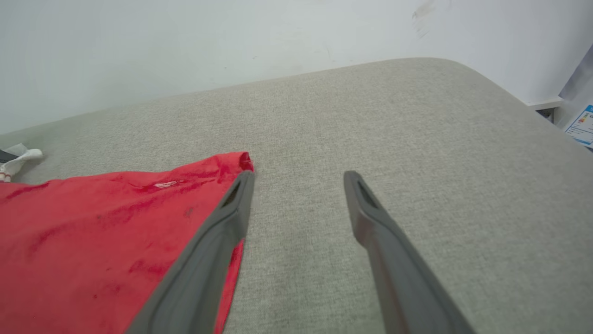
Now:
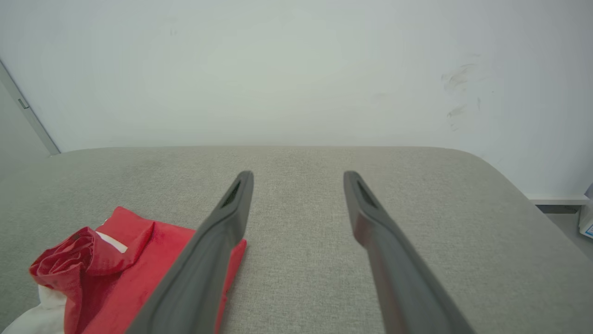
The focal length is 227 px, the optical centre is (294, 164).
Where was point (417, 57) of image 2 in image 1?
out of view
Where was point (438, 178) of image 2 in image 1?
[412, 96]
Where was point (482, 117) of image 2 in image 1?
[454, 12]
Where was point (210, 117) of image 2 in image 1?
[99, 70]
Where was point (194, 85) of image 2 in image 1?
[58, 27]
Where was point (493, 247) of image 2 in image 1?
[506, 188]
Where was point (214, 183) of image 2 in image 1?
[77, 167]
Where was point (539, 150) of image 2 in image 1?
[516, 49]
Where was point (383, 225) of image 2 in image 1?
on the gripper
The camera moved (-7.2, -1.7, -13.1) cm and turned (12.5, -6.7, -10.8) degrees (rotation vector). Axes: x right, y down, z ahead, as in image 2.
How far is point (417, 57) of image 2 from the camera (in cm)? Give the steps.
Match in image 1: out of view, so can't triangulate
Depth by eye ≈ 55.6 cm
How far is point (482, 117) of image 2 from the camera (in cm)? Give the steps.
Match in image 1: (454, 12)
Lens distortion: too large to triangulate
Depth by eye ≈ 60.7 cm
